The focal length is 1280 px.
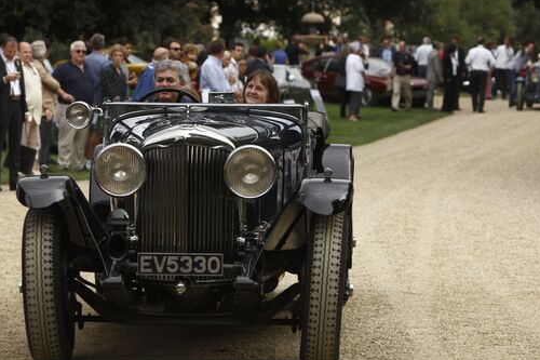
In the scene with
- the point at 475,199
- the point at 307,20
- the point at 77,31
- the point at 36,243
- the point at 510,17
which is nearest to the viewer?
the point at 36,243

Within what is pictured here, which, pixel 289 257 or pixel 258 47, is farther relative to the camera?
pixel 258 47

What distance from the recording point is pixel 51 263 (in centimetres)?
690

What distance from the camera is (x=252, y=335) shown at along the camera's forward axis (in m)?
8.17

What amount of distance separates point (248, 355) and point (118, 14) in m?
31.9

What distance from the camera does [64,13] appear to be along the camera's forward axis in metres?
37.1

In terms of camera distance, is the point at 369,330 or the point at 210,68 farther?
the point at 210,68

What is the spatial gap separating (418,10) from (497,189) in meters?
37.8

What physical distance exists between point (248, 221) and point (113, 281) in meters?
0.89

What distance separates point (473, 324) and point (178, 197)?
244 centimetres

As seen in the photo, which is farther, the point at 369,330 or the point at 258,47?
the point at 258,47

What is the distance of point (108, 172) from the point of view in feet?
22.9

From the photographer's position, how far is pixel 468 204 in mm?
15131

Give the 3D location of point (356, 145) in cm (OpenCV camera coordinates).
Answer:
(159, -63, 2342)

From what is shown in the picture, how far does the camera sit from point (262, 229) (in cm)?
729

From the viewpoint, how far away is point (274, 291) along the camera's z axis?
31.9 ft

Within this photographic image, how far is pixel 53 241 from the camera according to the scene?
6.97 meters

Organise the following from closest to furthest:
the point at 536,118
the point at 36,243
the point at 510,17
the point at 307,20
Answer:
the point at 36,243, the point at 536,118, the point at 307,20, the point at 510,17

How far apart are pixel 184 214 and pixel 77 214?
63cm

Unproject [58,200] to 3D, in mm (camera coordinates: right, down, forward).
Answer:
(-1156, 112, 6981)

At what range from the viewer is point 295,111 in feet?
26.5

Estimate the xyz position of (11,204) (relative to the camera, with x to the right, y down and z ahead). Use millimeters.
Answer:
(-2963, 284, 14603)

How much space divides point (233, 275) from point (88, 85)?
11.1 metres
